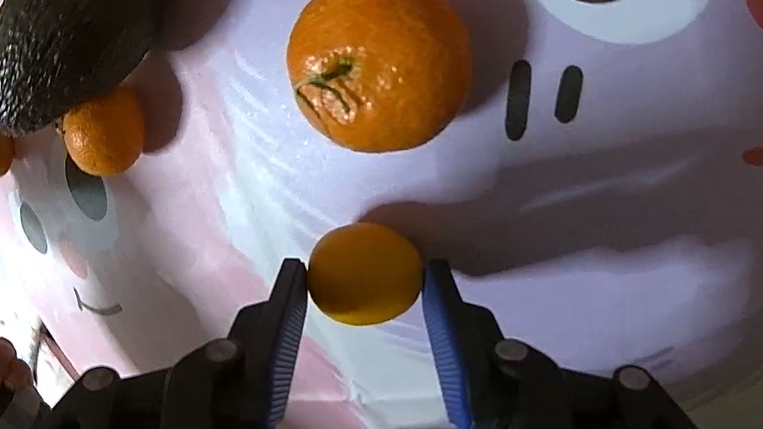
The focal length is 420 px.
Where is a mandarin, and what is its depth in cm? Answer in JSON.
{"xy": [105, 130], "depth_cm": 13.1}
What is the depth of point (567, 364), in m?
0.13
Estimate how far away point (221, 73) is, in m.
0.14
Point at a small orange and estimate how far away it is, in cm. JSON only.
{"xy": [379, 58], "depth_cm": 8.3}
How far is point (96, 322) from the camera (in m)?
0.24
